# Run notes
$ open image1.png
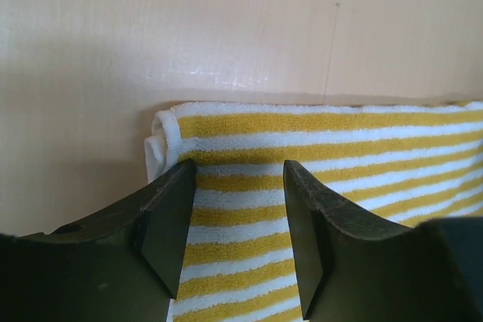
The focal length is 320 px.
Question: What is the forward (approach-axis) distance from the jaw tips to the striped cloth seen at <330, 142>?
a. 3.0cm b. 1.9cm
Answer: a

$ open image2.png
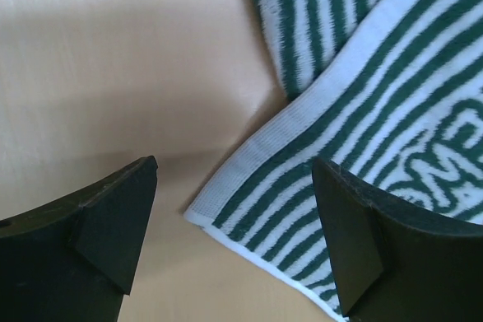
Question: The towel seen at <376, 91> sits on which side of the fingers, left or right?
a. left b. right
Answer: b

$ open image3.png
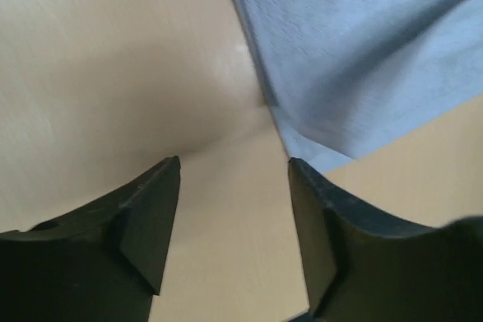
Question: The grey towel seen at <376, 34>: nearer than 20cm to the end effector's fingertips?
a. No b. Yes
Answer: b

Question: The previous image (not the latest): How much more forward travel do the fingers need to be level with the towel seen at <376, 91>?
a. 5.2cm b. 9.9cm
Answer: a

